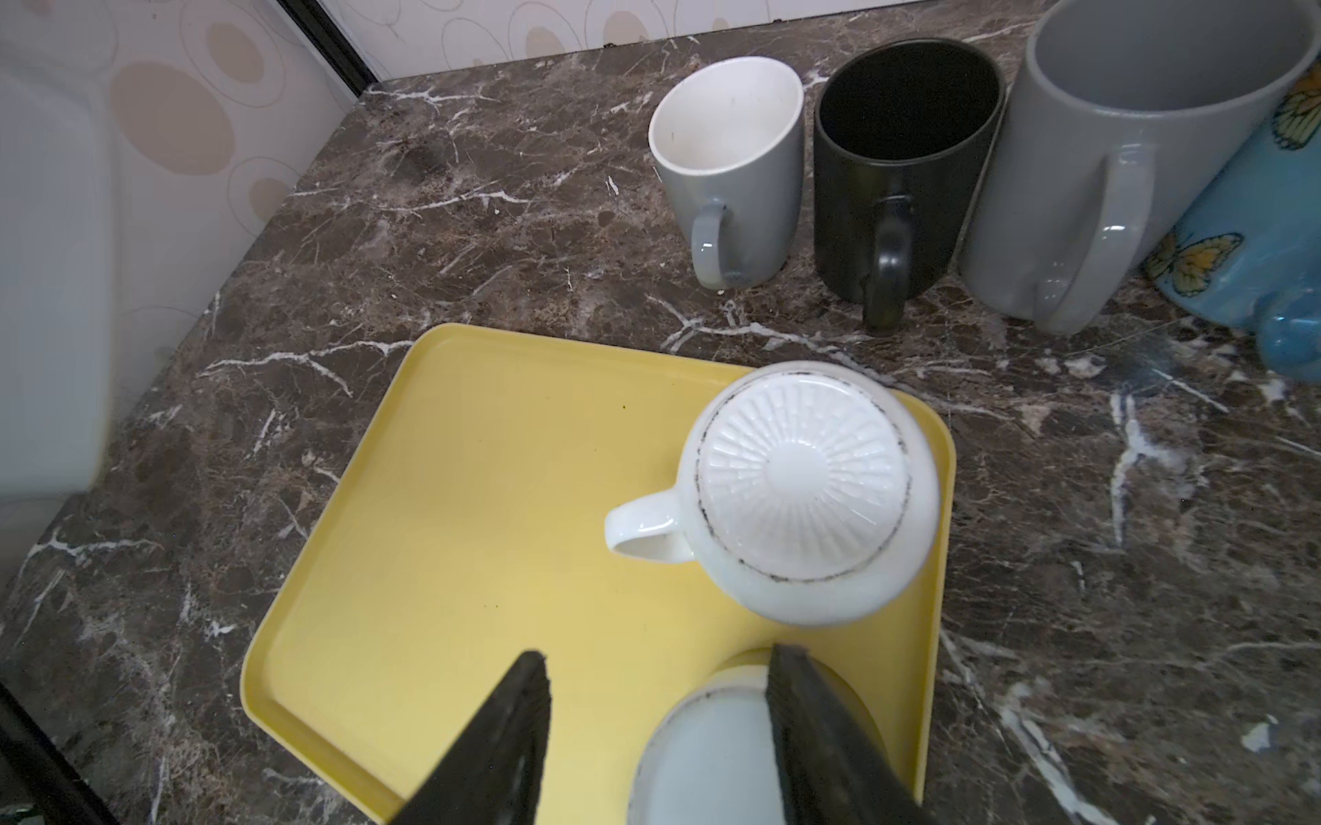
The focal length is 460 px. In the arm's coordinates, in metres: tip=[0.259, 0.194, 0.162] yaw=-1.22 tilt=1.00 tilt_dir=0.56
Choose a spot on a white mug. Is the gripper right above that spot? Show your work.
White mug: at (800, 505)
Spot straight below the gripper: (707, 672)
Offset right in the image ~ 0.033 m
Offset up in the image ~ 0.047 m
Image right, in the arm's axes = (cos(yaw), sin(yaw)) = (cos(-1.22), sin(-1.22)) = (0.344, -0.939)
Image up, in the arm's axes = (-sin(yaw), cos(yaw)) = (0.939, 0.344)
Move = offset right * image right + offset up * image up = 0.033 * (0.344, -0.939) + 0.047 * (0.939, 0.344) = (0.055, -0.015) m
Goal = tip + move = (0.259, 0.194) + (0.055, -0.015) = (0.314, 0.179) m
Distance to move = sqrt(0.055**2 + (-0.015)**2) = 0.057 m
Lined up (within 0.02 m)? 0.057 >= 0.02, so no
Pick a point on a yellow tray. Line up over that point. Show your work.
Yellow tray: at (456, 565)
Spot straight below the gripper: (707, 672)
Offset right in the image ~ -0.179 m
Offset up in the image ~ 0.058 m
Image right, in the arm's axes = (cos(yaw), sin(yaw)) = (cos(-1.22), sin(-1.22)) = (0.344, -0.939)
Image up, in the arm's axes = (-sin(yaw), cos(yaw)) = (0.939, 0.344)
Move = offset right * image right + offset up * image up = -0.179 * (0.344, -0.939) + 0.058 * (0.939, 0.344) = (-0.007, 0.188) m
Goal = tip + move = (0.259, 0.194) + (-0.007, 0.188) = (0.252, 0.382) m
Distance to move = sqrt((-0.007)**2 + 0.188**2) = 0.188 m
Already lined up (within 0.02 m)? 0.188 >= 0.02, so no
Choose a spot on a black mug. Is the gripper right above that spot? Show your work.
Black mug: at (910, 107)
Spot straight below the gripper: (707, 672)
Offset right in the image ~ 0.120 m
Offset up in the image ~ 0.247 m
Image right, in the arm's axes = (cos(yaw), sin(yaw)) = (cos(-1.22), sin(-1.22)) = (0.344, -0.939)
Image up, in the arm's axes = (-sin(yaw), cos(yaw)) = (0.939, 0.344)
Move = offset right * image right + offset up * image up = 0.120 * (0.344, -0.939) + 0.247 * (0.939, 0.344) = (0.273, -0.028) m
Goal = tip + move = (0.259, 0.194) + (0.273, -0.028) = (0.532, 0.166) m
Distance to move = sqrt(0.273**2 + (-0.028)**2) = 0.274 m
Lined up (within 0.02 m)? 0.274 >= 0.02, so no
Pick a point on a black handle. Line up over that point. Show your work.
Black handle: at (892, 242)
Spot straight below the gripper: (707, 672)
Offset right in the image ~ 0.090 m
Offset up in the image ~ 0.159 m
Image right, in the arm's axes = (cos(yaw), sin(yaw)) = (cos(-1.22), sin(-1.22)) = (0.344, -0.939)
Image up, in the arm's axes = (-sin(yaw), cos(yaw)) = (0.939, 0.344)
Move = offset right * image right + offset up * image up = 0.090 * (0.344, -0.939) + 0.159 * (0.939, 0.344) = (0.180, -0.030) m
Goal = tip + move = (0.259, 0.194) + (0.180, -0.030) = (0.439, 0.164) m
Distance to move = sqrt(0.180**2 + (-0.030)**2) = 0.182 m
Already lined up (within 0.02 m)? 0.182 >= 0.02, so no
